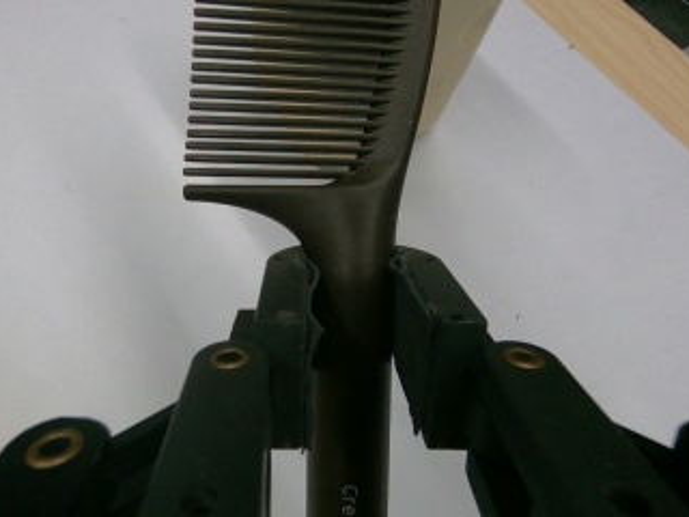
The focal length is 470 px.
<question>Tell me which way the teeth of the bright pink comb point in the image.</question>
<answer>The comb is dark brownish-grey rather than bright pink, and its teeth point to the left.</answer>
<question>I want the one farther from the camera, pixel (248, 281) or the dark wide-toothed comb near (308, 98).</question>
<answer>Pixel (248, 281)</answer>
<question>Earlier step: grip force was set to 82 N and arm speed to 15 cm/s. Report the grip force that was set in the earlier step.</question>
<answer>82 N</answer>
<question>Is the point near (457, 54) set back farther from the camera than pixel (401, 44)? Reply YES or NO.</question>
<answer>YES</answer>
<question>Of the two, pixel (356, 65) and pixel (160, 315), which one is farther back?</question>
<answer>Pixel (160, 315)</answer>
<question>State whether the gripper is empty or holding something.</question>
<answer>The gripper is holding something, with its jaws on either side of a handle.</answer>
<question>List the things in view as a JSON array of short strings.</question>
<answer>["dark comb", "black gripper jaws", "white surface", "pale beige object behind the comb", "light wooden strip"]</answer>
